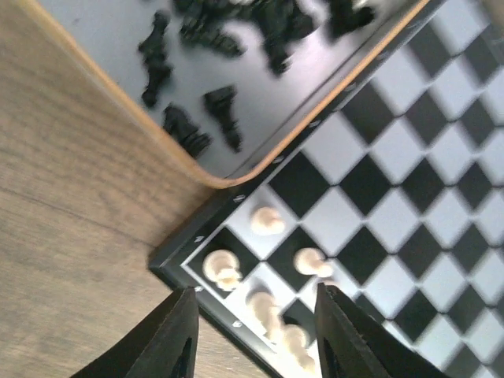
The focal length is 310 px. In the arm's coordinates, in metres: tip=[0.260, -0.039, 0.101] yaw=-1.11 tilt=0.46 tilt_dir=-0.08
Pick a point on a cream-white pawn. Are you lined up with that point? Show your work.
Cream-white pawn: pixel (221, 264)
Where the gripper would land: (221, 248)
Offset right in the image ~ 0.000 m
Offset up in the image ~ -0.008 m
Image right, in the arm's axes = (cos(yaw), sin(yaw)) = (cos(-1.11), sin(-1.11)) = (0.445, -0.896)
Image up, in the arm's axes = (-sin(yaw), cos(yaw)) = (0.896, 0.445)
Move = offset right * image right + offset up * image up = 0.000 * (0.445, -0.896) + (-0.008) * (0.896, 0.445) = (-0.007, -0.004) m
Goal = tip + move = (0.260, -0.039) + (-0.007, -0.004) = (0.253, -0.043) m
Length of the move = sqrt((-0.007)**2 + (-0.004)**2) = 0.008 m
Lined up (within 0.02 m)? 0.008 < 0.02, so yes
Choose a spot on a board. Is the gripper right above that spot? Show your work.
Board: pixel (389, 185)
Where the gripper would land: (221, 248)
Offset right in the image ~ 0.111 m
Offset up in the image ~ 0.033 m
Image right, in the arm's axes = (cos(yaw), sin(yaw)) = (cos(-1.11), sin(-1.11)) = (0.445, -0.896)
Image up, in the arm's axes = (-sin(yaw), cos(yaw)) = (0.896, 0.445)
Move = offset right * image right + offset up * image up = 0.111 * (0.445, -0.896) + 0.033 * (0.896, 0.445) = (0.079, -0.085) m
Goal = tip + move = (0.260, -0.039) + (0.079, -0.085) = (0.339, -0.124) m
Length of the move = sqrt(0.079**2 + (-0.085)**2) = 0.116 m
Lined up (within 0.02 m)? 0.116 >= 0.02, so no
